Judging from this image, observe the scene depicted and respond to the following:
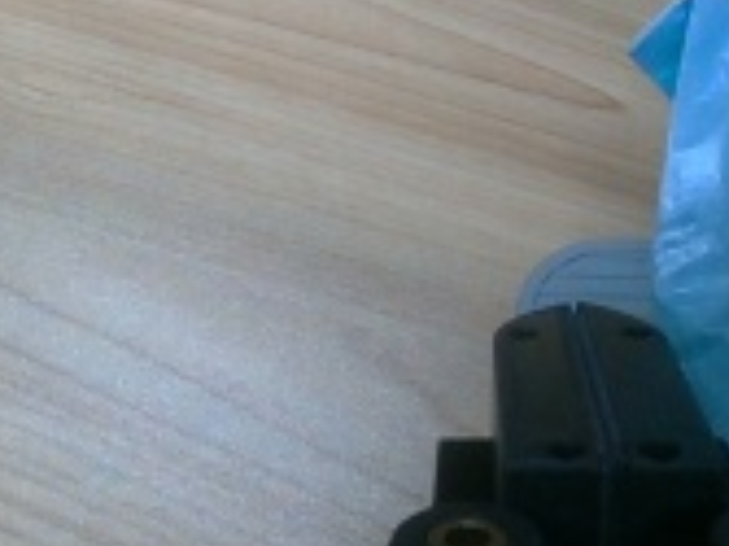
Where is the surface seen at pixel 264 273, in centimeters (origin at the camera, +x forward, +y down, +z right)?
(13.7, 0.0, -1.4)

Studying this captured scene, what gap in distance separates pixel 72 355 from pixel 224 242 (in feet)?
0.085

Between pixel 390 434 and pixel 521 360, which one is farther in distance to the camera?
pixel 390 434

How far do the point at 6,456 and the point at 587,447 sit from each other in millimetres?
79

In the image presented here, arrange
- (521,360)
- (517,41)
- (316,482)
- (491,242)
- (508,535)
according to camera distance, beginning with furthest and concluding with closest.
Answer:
(517,41) → (491,242) → (316,482) → (521,360) → (508,535)

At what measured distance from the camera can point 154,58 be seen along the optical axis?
15.9 centimetres

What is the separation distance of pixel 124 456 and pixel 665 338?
70 millimetres

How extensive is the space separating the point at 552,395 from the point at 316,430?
0.164 feet

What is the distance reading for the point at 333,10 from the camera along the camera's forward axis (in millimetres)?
166

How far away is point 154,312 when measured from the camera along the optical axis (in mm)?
133

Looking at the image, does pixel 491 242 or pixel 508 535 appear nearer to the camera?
pixel 508 535

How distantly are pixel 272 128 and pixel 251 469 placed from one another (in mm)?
56

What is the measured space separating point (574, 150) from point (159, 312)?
0.068 m

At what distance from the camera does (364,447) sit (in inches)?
4.81

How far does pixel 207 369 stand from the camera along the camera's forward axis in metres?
0.128

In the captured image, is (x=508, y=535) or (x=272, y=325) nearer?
(x=508, y=535)

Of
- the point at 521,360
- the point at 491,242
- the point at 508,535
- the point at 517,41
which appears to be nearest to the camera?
the point at 508,535

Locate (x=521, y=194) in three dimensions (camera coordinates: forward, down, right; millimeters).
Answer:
(145, -12, 24)

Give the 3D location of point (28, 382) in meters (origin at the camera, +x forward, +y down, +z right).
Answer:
(0.127, 0.014, -0.043)

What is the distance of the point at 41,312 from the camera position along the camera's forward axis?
133mm

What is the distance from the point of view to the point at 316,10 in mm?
166

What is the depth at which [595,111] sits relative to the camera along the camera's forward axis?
0.155 m

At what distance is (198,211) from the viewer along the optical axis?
142 millimetres
